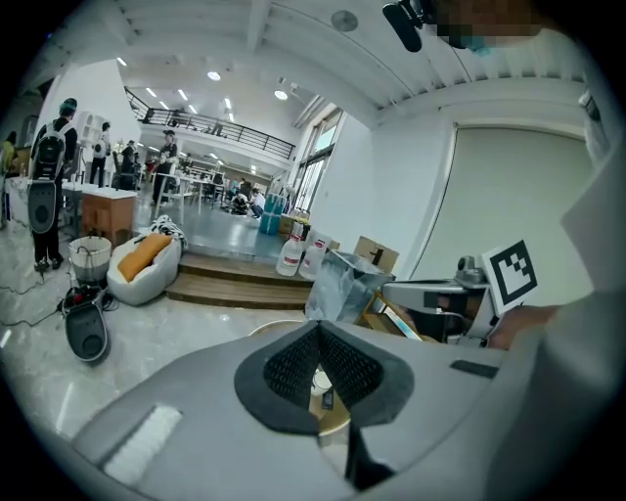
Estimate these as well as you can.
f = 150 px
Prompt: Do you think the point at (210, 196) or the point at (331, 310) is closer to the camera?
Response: the point at (331, 310)

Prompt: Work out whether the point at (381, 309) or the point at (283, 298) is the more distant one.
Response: the point at (283, 298)

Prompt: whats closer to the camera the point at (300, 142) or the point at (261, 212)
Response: the point at (261, 212)

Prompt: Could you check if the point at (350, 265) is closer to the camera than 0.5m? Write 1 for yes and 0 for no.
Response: 0

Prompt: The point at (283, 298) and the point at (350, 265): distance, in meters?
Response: about 0.9m

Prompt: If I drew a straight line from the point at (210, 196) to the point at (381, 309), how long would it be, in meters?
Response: about 6.1m

